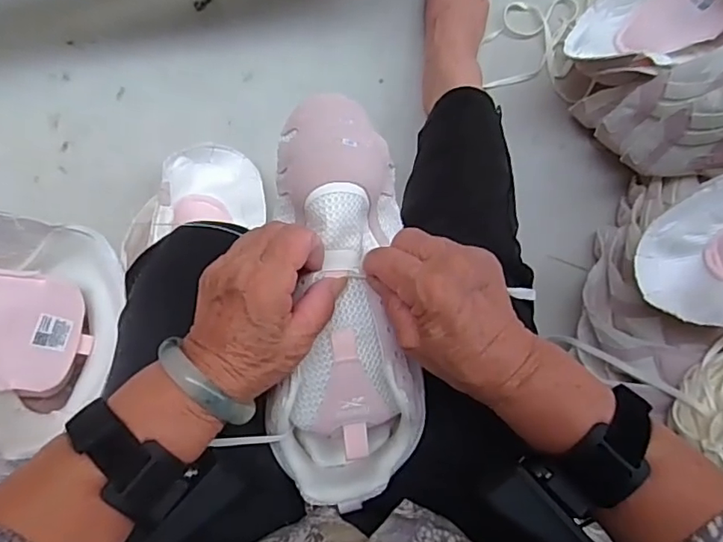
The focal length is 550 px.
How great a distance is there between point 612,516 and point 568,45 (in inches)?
21.77

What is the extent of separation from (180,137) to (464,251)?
53.6 centimetres

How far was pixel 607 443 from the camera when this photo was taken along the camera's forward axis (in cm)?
28.9

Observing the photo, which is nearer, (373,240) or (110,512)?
(110,512)

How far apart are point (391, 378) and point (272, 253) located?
11.3 centimetres

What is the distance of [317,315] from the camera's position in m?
0.332

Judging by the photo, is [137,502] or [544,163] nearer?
[137,502]

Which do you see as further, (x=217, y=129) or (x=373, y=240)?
(x=217, y=129)

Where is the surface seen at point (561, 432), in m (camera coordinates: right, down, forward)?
(0.108, 0.087, 0.296)

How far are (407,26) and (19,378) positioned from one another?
1.997 ft

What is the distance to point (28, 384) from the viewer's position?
1.356ft

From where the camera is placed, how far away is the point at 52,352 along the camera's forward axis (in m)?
0.429

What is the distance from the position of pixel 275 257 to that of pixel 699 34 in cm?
60.0

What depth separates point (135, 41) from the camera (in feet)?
2.284

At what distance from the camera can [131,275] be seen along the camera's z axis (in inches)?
16.25

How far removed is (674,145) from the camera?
611 millimetres

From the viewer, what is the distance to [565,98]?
727 millimetres

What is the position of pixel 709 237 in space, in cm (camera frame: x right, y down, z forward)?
(36.0, -3.4, 56.8)

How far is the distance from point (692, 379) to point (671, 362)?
0.097 feet

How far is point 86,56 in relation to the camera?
2.278 ft

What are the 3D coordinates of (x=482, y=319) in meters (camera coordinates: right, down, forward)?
(0.068, 0.027, 0.307)

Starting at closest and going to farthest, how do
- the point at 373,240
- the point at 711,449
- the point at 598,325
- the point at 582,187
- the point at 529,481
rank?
1. the point at 529,481
2. the point at 373,240
3. the point at 711,449
4. the point at 598,325
5. the point at 582,187

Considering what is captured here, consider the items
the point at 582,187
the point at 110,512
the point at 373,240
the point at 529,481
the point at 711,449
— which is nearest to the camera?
the point at 110,512
